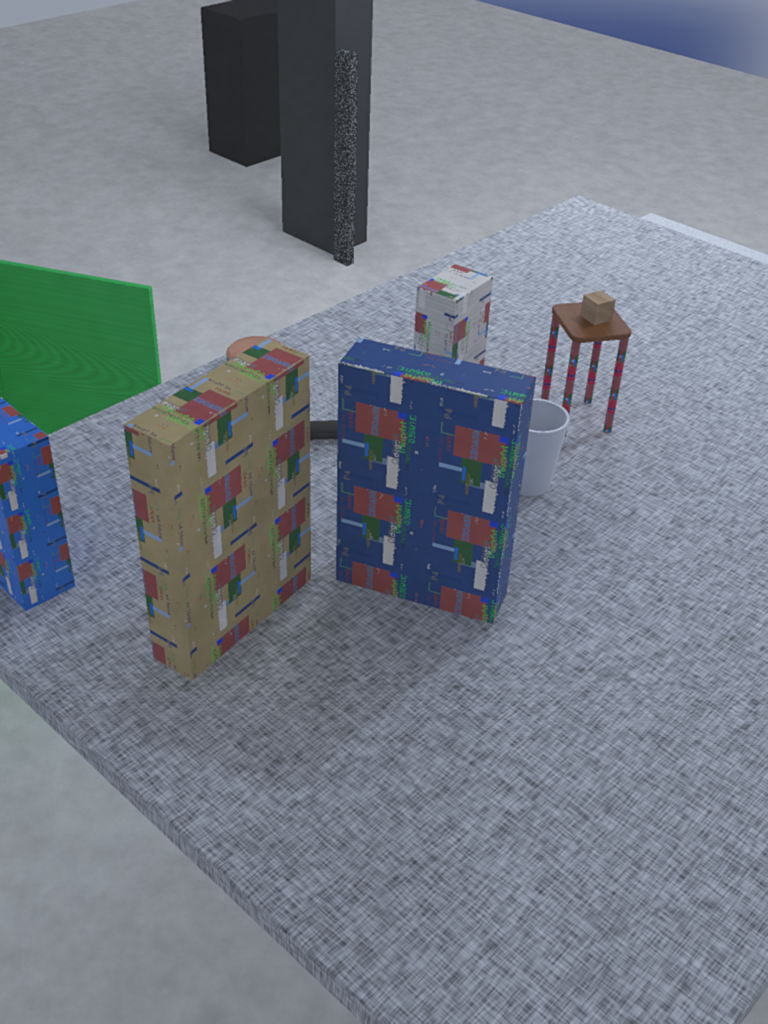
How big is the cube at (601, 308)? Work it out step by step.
True span ≈ 3.9 cm
Endpoints: (582, 305), (613, 310)
Span in the image = √((613 − 582)² + (310 − 305)²) = 31 px
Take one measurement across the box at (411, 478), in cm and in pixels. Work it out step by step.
True span ≈ 19.1 cm
Endpoints: (337, 468), (519, 493)
Span in the image = √((519 − 337)² + (493 − 468)²) = 184 px
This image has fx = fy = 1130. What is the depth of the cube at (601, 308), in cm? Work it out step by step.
Distance = focal length × true span ÷ span in the image = 1130 × 3.9 ÷ 31 = 142.2 cm
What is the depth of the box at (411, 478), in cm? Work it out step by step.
Distance = focal length × true span ÷ span in the image = 1130 × 19.1 ÷ 184 = 117.3 cm
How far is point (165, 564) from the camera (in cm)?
106.7
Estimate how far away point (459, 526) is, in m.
1.166
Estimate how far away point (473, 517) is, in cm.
115.3
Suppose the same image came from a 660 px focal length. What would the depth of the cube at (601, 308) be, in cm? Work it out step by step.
Distance = focal length × true span ÷ span in the image = 660 × 3.9 ÷ 31 = 83.0 cm
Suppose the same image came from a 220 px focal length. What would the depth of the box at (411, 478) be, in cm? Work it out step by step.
Distance = focal length × true span ÷ span in the image = 220 × 19.1 ÷ 184 = 22.8 cm
